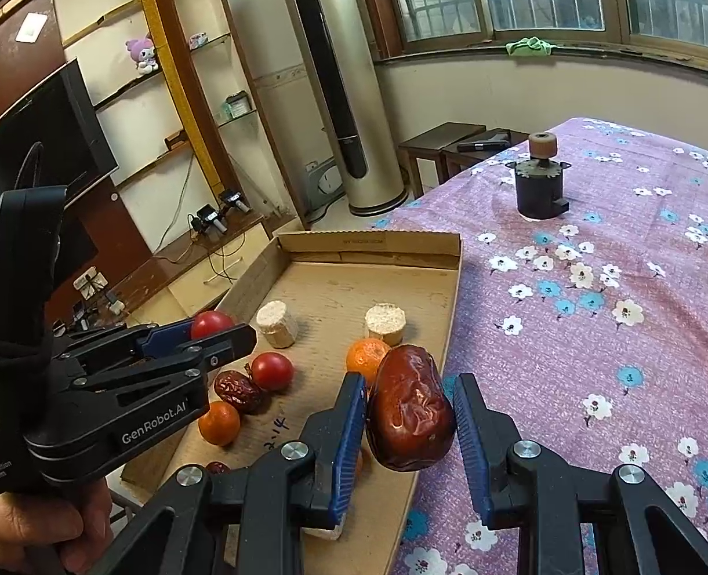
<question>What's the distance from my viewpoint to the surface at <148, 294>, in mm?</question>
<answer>About 1549 mm.</answer>
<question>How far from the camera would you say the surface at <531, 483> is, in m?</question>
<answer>Close to 0.061 m.</answer>
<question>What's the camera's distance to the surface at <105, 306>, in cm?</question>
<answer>That's 158.1 cm.</answer>
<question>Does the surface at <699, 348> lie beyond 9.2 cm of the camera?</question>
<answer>Yep.</answer>
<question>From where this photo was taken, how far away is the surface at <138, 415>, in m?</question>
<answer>The camera is 0.107 m from the surface at <138, 415>.</answer>
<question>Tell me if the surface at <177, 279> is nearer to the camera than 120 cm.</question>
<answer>Nope.</answer>
